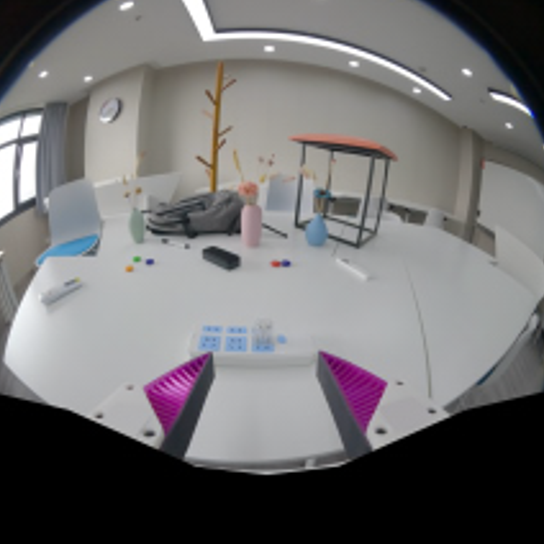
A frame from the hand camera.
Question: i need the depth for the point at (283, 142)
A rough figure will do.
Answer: Close to 280 cm.

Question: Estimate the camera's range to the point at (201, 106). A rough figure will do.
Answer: Roughly 244 cm from the viewpoint.

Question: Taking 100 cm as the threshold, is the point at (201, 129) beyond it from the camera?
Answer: Yes.

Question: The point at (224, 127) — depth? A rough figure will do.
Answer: 261 cm or so.

